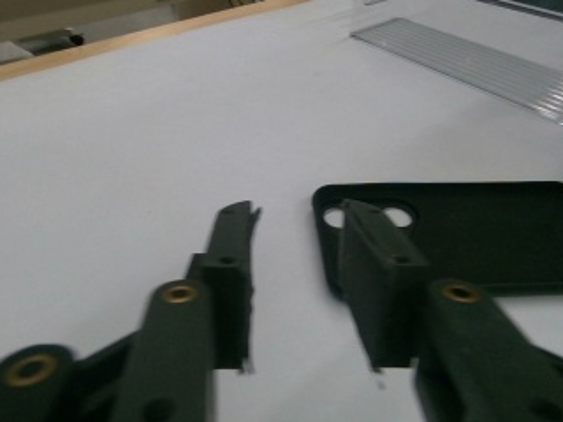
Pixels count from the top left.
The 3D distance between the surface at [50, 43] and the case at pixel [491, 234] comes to 2.18 meters.
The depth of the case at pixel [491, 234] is 0.23 meters.
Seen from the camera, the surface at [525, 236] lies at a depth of 0.23 meters.
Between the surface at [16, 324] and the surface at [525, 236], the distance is 0.27 meters.
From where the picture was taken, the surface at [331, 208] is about 0.24 meters away.
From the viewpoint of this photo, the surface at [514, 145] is 0.29 meters away.
